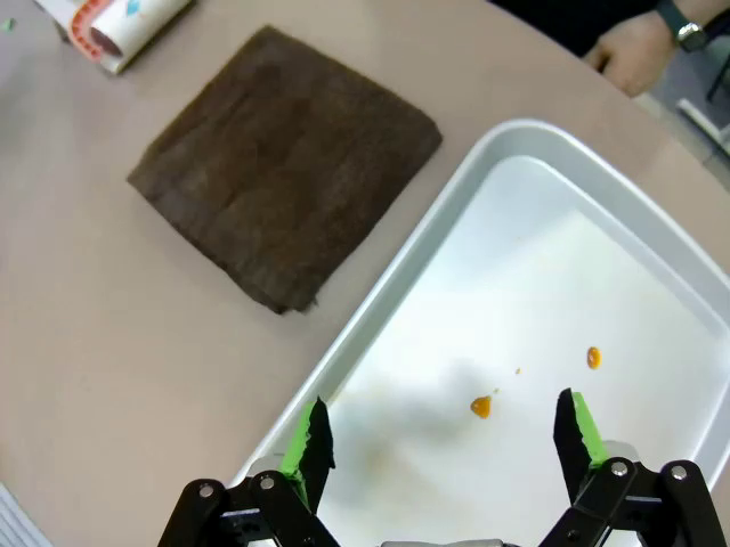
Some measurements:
Please tell me the depth of the point at x=491, y=192 as seen from the camera. (in inches)

10.2 in.

Compute the depth of the metal tray at x=549, y=261 in camera coordinates. (in inches)

9.9 in.

Estimate depth: the point at x=208, y=366. (in inches)

9.7 in.

Find the distance between the point at x=325, y=304 and the camera. (in inches)

9.9 in.

